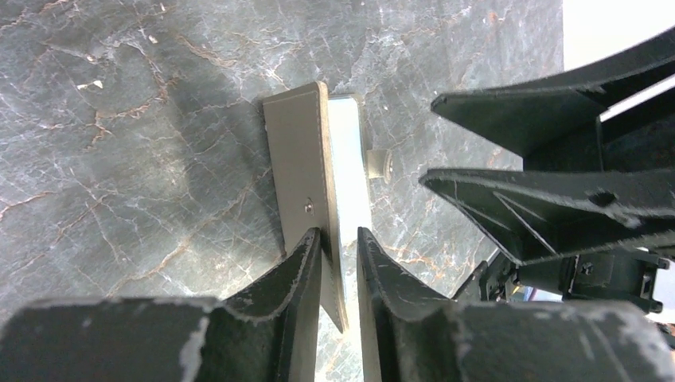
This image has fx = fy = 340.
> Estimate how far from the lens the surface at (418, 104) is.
29.8 cm
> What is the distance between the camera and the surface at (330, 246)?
14.3 cm
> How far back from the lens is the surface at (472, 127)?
21.8 cm
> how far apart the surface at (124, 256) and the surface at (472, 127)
20.5 cm
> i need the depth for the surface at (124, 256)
15.7 cm
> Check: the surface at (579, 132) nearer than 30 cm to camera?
yes
